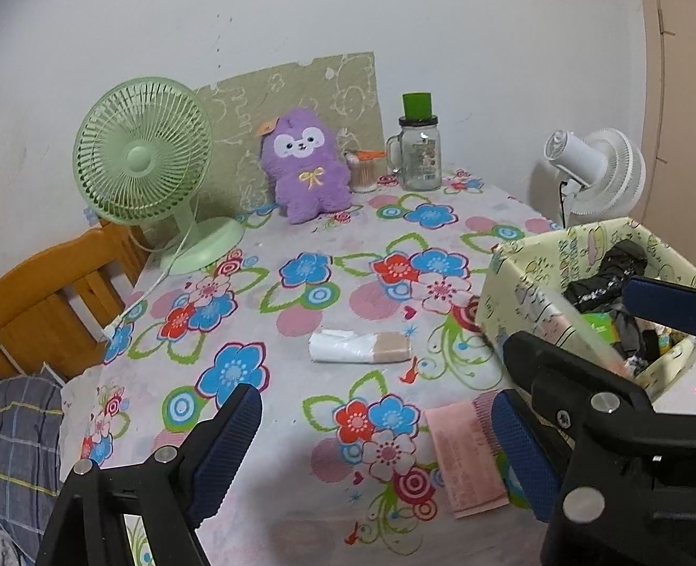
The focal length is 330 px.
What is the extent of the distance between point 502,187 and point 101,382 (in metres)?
0.974

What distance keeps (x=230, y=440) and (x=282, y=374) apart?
22.1 centimetres

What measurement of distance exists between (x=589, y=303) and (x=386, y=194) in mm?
436

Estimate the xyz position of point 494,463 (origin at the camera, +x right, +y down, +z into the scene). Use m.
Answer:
(0.102, 0.128, 0.189)

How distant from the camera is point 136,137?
0.336 meters

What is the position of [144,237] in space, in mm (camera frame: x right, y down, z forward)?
(-457, -106, 624)

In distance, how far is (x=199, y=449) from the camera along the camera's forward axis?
0.247ft

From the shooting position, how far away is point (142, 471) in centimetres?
6.4

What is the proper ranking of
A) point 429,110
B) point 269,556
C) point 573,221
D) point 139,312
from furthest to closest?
point 573,221
point 429,110
point 139,312
point 269,556

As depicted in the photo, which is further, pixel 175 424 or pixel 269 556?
pixel 175 424

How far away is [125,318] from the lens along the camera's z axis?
433mm

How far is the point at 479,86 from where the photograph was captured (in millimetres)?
628

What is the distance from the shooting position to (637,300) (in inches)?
4.05

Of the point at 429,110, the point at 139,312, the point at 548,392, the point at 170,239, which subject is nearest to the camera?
the point at 548,392

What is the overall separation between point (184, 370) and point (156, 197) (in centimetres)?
24.5

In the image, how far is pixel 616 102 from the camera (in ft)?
2.286

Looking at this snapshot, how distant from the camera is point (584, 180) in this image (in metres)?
0.641

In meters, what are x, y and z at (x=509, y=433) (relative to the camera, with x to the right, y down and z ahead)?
(0.050, 0.047, 0.084)

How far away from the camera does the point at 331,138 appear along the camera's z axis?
0.567 meters

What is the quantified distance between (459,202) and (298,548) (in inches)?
21.30

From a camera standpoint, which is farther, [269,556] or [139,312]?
[139,312]

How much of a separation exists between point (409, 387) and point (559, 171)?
920 millimetres

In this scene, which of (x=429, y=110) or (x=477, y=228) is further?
(x=429, y=110)
